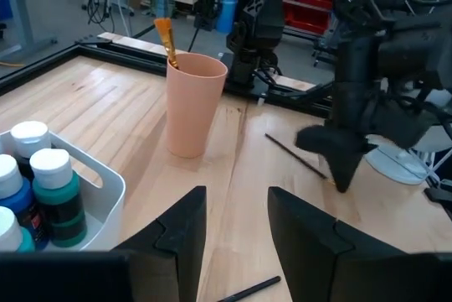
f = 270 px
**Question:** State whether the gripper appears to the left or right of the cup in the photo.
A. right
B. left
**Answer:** A

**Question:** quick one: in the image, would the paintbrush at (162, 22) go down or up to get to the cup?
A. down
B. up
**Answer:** A

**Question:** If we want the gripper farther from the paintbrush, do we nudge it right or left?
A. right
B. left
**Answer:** A

